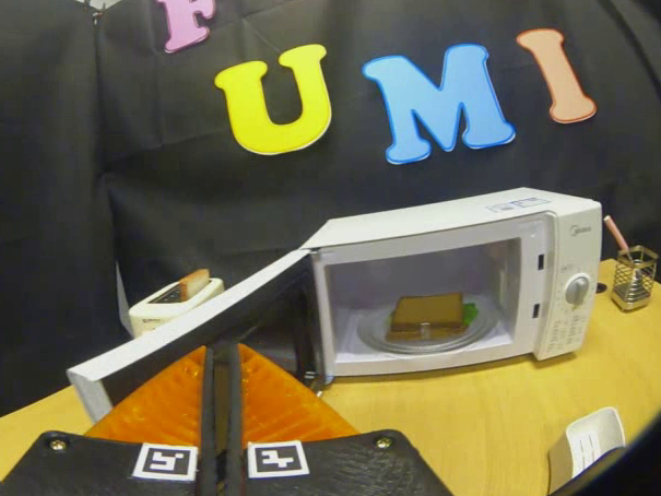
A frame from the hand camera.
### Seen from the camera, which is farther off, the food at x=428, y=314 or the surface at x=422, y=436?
The food at x=428, y=314

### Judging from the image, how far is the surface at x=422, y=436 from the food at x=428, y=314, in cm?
23.0cm

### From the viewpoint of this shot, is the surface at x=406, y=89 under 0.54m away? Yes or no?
No

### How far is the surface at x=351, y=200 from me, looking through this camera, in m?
0.890m

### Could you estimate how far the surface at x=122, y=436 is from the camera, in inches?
2.9in

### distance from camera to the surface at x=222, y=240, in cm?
98.7cm

